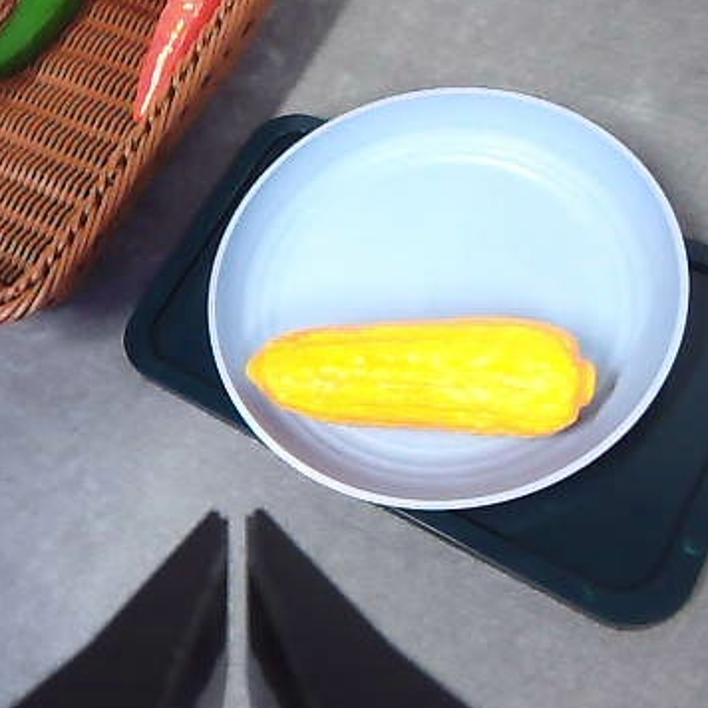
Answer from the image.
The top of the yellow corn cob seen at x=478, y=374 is 4.9cm above the table.
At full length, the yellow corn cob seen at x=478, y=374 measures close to 13.6cm.
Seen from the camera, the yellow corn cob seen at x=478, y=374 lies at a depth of 34.3cm.
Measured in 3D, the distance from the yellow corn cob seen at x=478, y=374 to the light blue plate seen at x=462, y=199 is 11.3cm.
